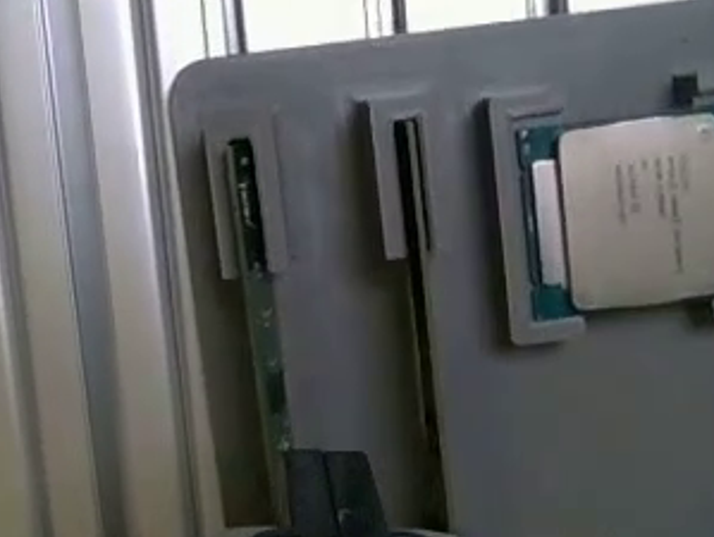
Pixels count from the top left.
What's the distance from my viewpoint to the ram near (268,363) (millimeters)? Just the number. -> 216
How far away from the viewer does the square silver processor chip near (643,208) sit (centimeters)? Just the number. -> 22
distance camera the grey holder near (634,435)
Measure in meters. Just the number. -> 0.24
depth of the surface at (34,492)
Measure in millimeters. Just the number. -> 240
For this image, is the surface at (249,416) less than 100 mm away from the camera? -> nope
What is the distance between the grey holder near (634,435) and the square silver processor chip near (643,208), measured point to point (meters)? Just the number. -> 0.06
